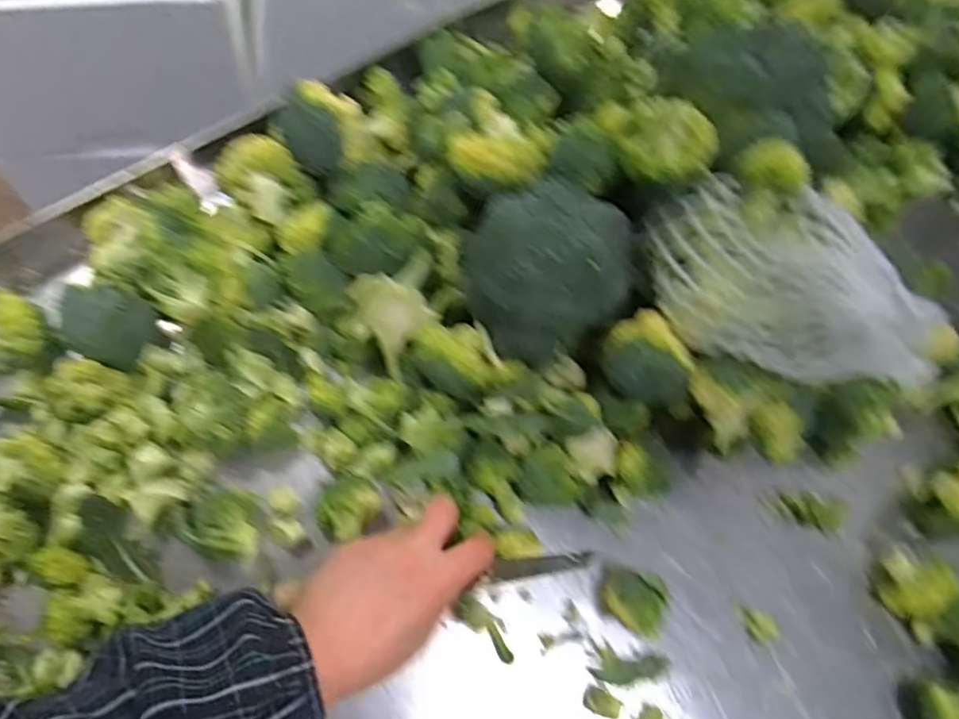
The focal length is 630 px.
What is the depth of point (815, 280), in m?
0.338
